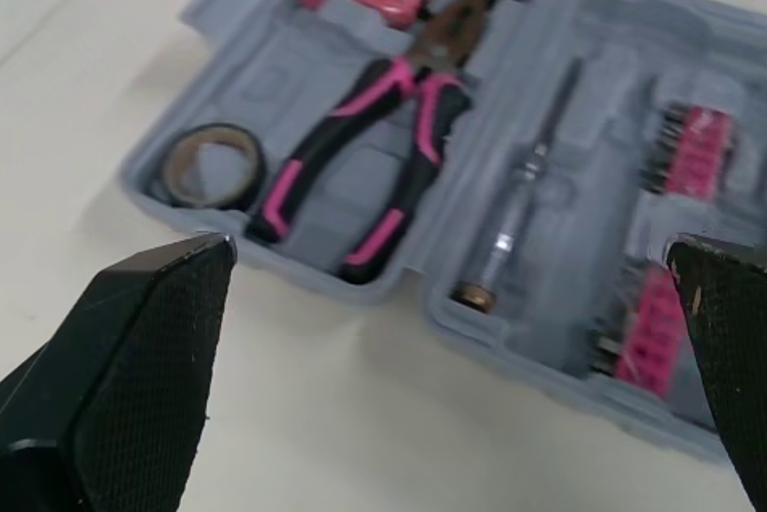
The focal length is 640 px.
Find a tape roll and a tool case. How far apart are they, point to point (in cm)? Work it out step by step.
Tape roll: at (183, 157), depth ~ 26.1 cm
Tool case: at (659, 49), depth ~ 28.7 cm
Difference in the image plane ~ 21.3 cm
Depth difference = 28.7 - 26.1 = 2.6 cm
Straight-line distance = sqrt(difference in the image plane**2 + depth difference**2) = sqrt(21.3**2 + 2.6**2) = 21.5 cm
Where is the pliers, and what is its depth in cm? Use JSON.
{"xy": [422, 73], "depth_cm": 27.4}
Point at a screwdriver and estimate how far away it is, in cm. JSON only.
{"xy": [477, 294], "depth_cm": 21.9}
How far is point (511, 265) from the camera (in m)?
0.230
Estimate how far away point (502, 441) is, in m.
0.205
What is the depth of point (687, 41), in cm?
28.9
